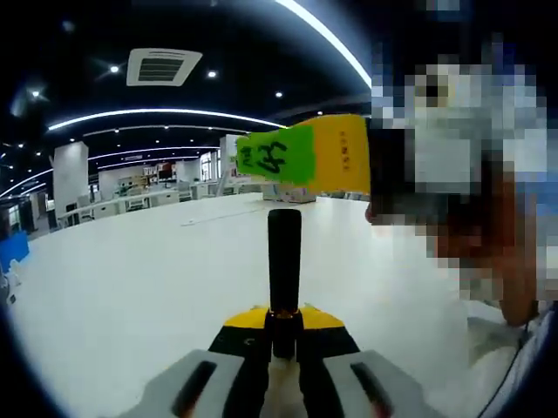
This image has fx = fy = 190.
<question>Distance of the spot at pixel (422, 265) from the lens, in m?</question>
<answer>I'd say 0.206 metres.</answer>
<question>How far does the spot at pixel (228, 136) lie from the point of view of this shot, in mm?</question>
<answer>Looks like 4319 millimetres.</answer>
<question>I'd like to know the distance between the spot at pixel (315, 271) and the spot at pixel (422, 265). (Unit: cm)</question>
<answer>They're about 16.5 centimetres apart.</answer>
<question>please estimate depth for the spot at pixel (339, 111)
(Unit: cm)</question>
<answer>The depth is 411.1 centimetres.</answer>
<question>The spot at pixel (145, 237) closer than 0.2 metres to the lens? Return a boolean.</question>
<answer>false</answer>
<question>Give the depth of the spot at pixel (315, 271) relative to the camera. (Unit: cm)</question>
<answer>That's 22.4 centimetres.</answer>
